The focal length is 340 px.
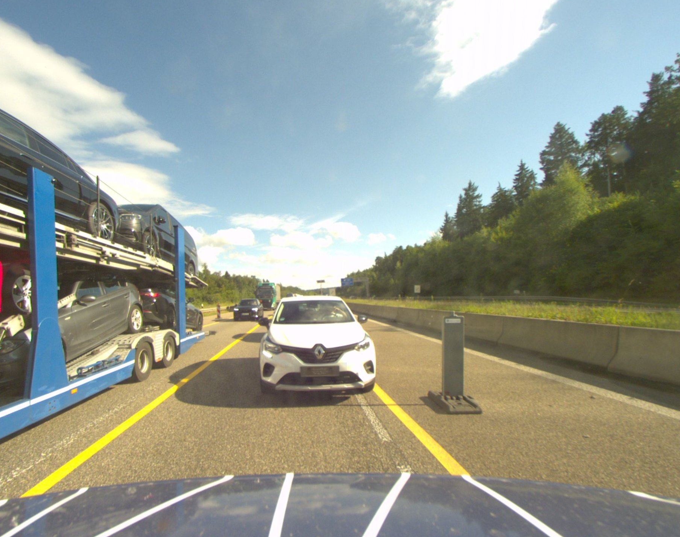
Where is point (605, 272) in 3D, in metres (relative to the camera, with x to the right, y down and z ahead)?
(24.05, 0.66, 36.07)

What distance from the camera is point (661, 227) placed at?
103 feet

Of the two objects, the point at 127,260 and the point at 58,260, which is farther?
the point at 127,260

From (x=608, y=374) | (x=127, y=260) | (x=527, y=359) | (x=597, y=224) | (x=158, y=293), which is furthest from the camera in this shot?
(x=597, y=224)

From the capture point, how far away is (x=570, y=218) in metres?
40.1

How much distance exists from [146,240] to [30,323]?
169 inches

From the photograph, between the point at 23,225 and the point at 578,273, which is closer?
the point at 23,225

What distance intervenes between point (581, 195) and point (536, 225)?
457cm

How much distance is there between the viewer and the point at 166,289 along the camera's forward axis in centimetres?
908

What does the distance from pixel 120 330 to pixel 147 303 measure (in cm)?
194

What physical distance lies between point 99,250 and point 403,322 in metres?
16.3

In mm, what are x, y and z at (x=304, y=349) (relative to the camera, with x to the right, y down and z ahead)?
(-548, 1184, 4827)

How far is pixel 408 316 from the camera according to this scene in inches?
750

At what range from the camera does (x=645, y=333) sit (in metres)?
6.89

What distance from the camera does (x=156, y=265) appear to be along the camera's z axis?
7326 millimetres

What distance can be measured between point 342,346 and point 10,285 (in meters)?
4.34

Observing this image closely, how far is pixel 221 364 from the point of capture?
26.9 ft

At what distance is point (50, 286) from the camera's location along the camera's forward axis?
370cm

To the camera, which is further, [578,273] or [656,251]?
[578,273]

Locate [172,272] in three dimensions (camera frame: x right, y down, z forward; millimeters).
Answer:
(-4337, 102, 8289)

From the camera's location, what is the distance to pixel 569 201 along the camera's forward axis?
39.5 m

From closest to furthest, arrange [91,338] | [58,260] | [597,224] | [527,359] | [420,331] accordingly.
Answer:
[58,260] < [91,338] < [527,359] < [420,331] < [597,224]

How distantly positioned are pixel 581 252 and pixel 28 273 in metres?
45.9
